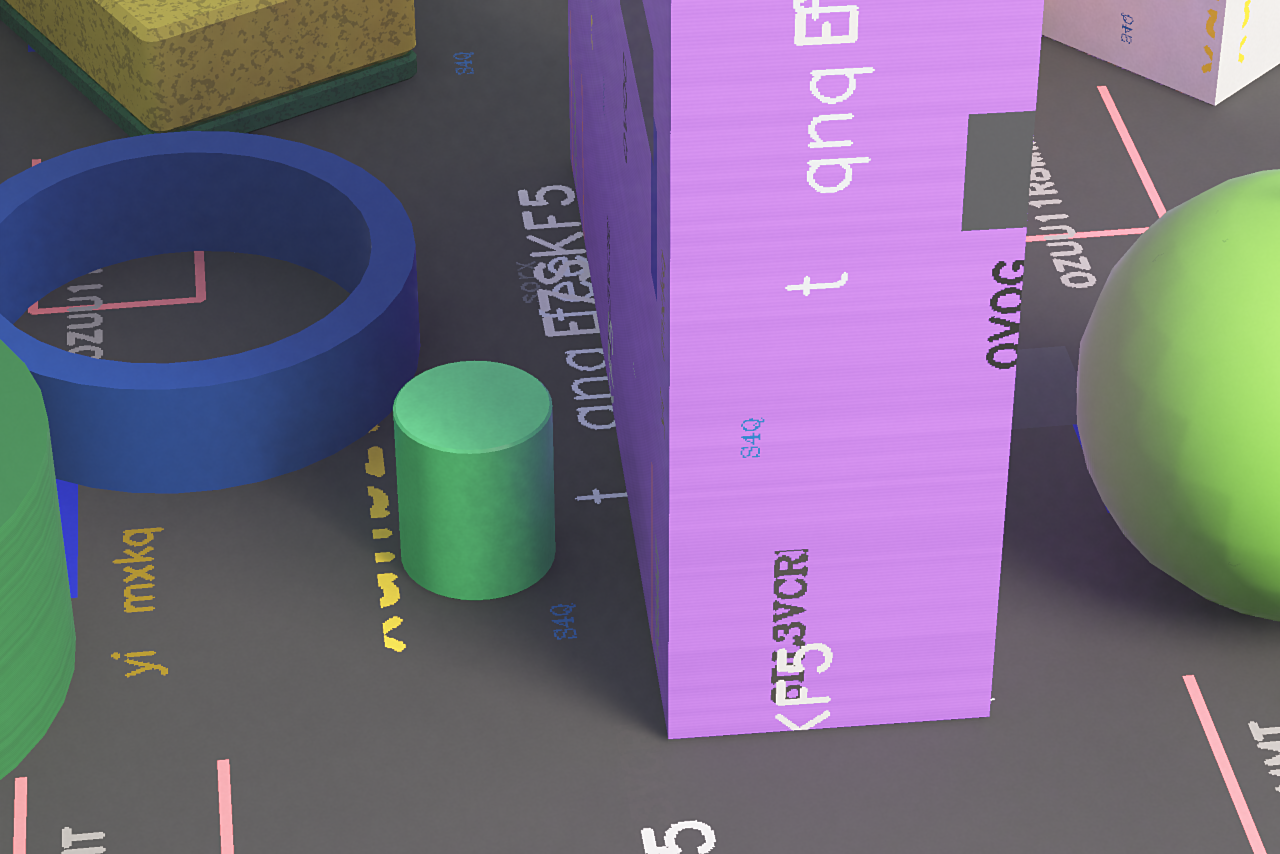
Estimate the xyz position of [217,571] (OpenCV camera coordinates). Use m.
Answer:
(-0.077, 0.026, 0.623)

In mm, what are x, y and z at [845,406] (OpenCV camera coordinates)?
(33, -3, 546)

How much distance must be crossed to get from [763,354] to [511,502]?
0.270ft

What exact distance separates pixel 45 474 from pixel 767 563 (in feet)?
0.402

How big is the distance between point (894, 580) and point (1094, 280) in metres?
0.153

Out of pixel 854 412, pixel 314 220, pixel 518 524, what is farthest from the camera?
pixel 314 220

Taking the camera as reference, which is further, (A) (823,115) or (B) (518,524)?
(B) (518,524)

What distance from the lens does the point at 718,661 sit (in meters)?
0.575

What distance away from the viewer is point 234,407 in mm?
634

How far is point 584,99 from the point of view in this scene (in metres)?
0.687

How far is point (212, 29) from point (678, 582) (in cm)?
22.2

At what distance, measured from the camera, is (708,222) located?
1.716ft

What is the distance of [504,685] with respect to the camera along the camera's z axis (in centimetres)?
59.7

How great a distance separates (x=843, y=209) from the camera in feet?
1.720

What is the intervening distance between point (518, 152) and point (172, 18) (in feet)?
0.262

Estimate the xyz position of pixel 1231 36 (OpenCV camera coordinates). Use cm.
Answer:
(13.0, -8.6, 74.9)

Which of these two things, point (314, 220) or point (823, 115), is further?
point (314, 220)

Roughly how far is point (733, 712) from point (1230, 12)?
243 mm

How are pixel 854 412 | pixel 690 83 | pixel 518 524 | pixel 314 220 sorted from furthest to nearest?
1. pixel 314 220
2. pixel 518 524
3. pixel 854 412
4. pixel 690 83

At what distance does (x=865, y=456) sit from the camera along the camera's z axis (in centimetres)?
55.3

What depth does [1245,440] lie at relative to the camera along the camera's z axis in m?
0.565

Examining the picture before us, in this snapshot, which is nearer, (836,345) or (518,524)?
(836,345)

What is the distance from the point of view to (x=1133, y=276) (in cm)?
58.9
